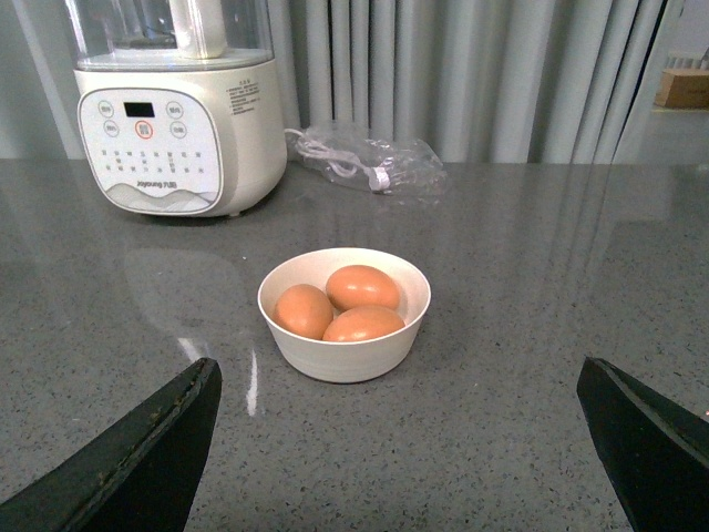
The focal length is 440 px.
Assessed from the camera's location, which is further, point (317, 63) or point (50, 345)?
point (317, 63)

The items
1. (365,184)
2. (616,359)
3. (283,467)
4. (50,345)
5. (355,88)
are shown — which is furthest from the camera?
(355,88)

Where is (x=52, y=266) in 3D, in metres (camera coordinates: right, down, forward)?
(-0.304, -0.005, 0.438)

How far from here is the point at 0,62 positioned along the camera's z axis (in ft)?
2.32

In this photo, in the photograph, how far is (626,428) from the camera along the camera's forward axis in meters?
0.08

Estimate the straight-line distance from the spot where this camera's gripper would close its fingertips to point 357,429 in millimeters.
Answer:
175

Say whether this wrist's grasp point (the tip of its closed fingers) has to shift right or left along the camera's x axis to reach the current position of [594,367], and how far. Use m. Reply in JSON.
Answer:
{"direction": "right", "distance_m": 0.044}

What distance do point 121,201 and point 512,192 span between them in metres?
0.49

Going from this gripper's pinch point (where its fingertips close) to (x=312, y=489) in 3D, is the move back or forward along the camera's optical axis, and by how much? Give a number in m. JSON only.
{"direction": "forward", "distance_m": 0.127}

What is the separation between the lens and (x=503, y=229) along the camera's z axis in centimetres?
49.8

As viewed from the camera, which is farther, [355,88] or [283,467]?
[355,88]

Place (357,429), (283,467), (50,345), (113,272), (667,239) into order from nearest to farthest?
(283,467), (357,429), (50,345), (113,272), (667,239)

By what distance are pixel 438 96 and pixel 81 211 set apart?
1.768ft

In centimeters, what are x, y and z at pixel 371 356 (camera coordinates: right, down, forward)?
(1.0, 5.2, 27.3)

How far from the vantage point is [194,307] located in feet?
1.22

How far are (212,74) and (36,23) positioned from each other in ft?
1.44

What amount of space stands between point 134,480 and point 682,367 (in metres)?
0.35

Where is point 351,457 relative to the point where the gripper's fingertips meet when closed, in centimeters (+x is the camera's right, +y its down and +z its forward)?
(-1.0, 8.1, 14.4)

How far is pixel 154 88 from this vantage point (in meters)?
0.42

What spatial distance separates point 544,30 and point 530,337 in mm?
504

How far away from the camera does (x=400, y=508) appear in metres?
0.22

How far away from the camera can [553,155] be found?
0.72 metres

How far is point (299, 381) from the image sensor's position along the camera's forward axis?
11.60 inches

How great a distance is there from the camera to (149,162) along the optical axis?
0.46 metres

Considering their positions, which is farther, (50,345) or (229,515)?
(50,345)

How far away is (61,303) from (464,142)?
1.969 feet

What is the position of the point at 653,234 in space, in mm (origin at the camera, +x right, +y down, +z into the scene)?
(330, -41, 485)
